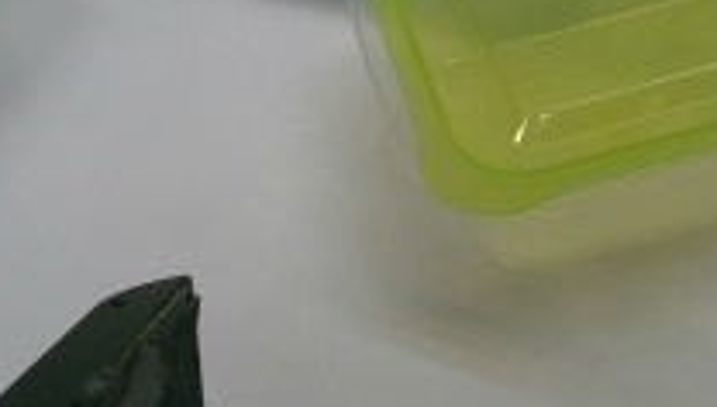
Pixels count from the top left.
Q: How far into the scene is the green box seen at (698, 39), counting from the camera? Use m. Number only.
A: 0.233
Q: What is the distance between the camera and the point at (439, 405)? Use m. Number only.
A: 0.182
Q: Pick the farther one: the point at (112, 74) or the point at (646, 67).
A: point at (112, 74)
Q: What's the depth to the point at (163, 5)? Use m. Number only.
A: 0.299
Q: Find the distance between the point at (532, 25) and the camera. Use m. Number only.
A: 0.248
Q: Taking depth into account, what's the distance between the point at (439, 405) and the green box seen at (698, 39)? Use m. Number only.
A: 0.143
Q: Let me know the depth of the point at (391, 63). Use m. Number only.
A: 0.184
Q: Not the pixel distance, the real one: how far is the point at (122, 50) from the point at (532, 25)? Use m. Number only.
A: 0.148
